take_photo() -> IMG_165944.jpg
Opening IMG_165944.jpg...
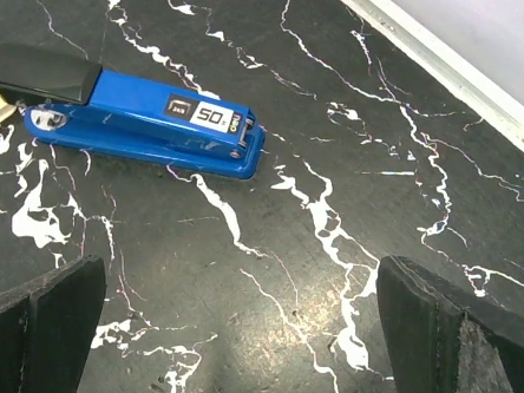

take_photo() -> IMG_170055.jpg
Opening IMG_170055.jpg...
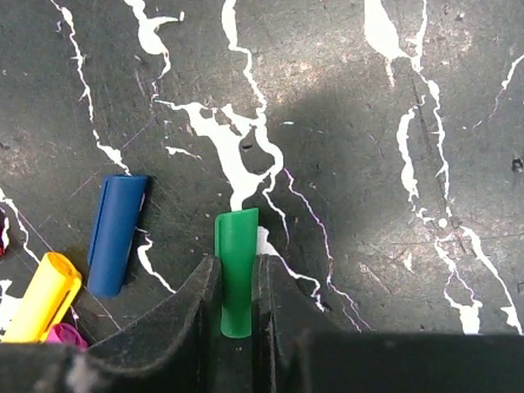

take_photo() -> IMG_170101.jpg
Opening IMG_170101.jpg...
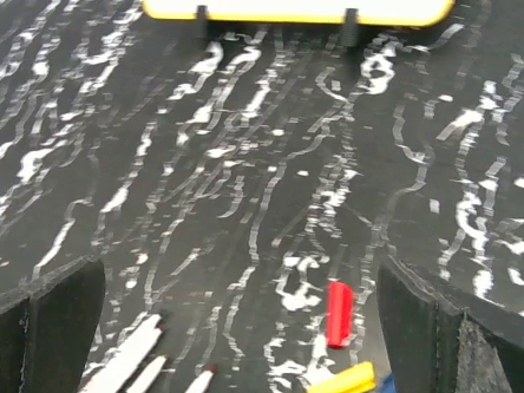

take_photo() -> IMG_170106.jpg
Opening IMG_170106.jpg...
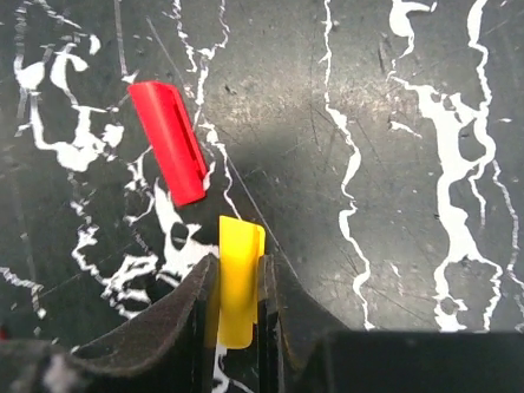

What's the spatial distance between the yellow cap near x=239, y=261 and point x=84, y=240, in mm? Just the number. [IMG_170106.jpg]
59
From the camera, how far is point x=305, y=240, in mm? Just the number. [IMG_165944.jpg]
248
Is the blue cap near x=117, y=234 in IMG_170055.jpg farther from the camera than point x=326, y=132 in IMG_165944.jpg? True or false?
False.
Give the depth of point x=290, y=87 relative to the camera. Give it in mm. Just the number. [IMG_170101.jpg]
415
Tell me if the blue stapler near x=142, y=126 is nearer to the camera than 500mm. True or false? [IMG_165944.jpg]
True.
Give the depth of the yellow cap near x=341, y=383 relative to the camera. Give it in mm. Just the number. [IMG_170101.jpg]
276
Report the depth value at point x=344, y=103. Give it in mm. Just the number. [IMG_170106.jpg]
159
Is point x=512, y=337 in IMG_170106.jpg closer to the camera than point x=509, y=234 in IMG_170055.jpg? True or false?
True.
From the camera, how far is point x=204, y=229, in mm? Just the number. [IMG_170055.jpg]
153
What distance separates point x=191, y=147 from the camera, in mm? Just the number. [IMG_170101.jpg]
416
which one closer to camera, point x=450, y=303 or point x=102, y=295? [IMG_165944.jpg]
point x=450, y=303
